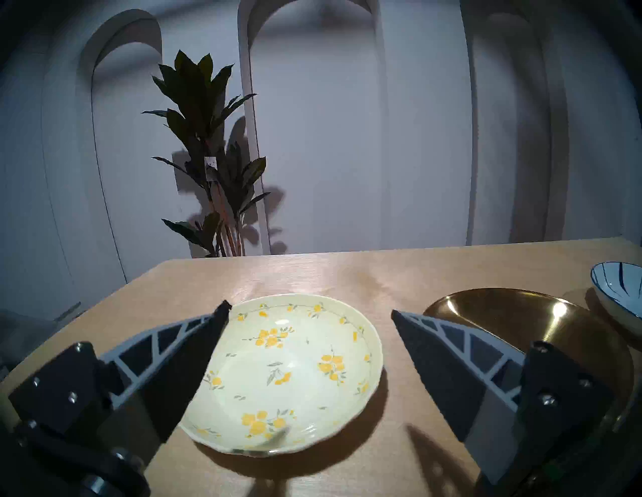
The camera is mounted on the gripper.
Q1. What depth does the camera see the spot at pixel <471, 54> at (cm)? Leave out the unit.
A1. 129.3

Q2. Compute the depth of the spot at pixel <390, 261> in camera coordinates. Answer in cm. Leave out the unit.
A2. 44.5

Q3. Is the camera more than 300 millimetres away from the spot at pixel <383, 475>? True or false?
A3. False

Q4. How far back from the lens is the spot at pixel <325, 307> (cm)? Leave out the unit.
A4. 26.5

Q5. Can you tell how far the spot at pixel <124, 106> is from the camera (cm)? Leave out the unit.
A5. 146.9

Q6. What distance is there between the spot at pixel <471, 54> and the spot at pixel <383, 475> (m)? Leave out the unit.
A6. 2.054

